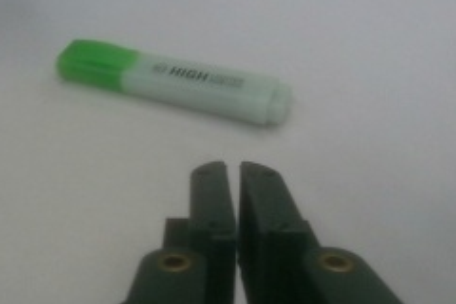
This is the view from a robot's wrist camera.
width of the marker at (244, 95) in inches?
0.9

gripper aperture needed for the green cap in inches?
1.0

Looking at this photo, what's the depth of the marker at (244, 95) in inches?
7.7

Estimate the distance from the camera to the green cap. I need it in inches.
8.5

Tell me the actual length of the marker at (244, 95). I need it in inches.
4.8

